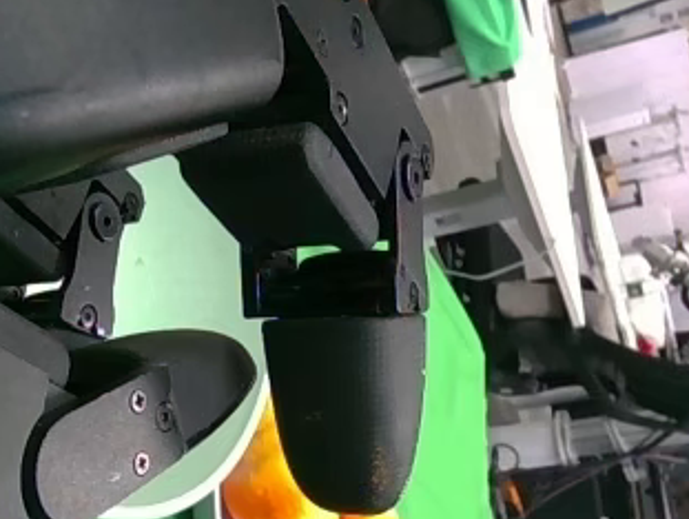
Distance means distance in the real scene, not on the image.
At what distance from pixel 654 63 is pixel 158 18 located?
5124mm

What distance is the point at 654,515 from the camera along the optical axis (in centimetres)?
291.9

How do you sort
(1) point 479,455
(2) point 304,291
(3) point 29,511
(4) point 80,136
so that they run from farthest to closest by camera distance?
(1) point 479,455 → (2) point 304,291 → (3) point 29,511 → (4) point 80,136

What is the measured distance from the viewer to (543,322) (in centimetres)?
205.5

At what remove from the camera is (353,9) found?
125mm

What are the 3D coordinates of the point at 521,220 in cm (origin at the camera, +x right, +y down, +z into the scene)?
(29.7, -6.2, 149.6)

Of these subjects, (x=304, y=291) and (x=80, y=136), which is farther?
(x=304, y=291)

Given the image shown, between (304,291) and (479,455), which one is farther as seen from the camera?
(479,455)

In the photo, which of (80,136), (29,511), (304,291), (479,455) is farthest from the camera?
(479,455)

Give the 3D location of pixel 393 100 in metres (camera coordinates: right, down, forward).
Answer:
(0.007, -0.023, 0.133)

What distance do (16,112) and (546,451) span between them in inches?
110.98

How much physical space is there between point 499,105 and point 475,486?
68.9 cm

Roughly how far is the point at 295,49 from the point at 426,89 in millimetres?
1094

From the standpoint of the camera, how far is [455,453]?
0.801 metres

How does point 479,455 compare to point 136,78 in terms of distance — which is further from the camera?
point 479,455

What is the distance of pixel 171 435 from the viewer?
0.380 ft

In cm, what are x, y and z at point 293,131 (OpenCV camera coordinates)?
(-0.7, -1.6, 11.3)

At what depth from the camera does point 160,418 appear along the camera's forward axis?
0.372 feet

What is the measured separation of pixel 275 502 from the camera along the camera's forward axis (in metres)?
0.401

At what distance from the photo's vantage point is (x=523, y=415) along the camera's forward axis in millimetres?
2752

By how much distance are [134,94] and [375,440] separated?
77mm

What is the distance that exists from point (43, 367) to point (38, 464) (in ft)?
0.037

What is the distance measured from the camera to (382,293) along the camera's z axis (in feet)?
0.429
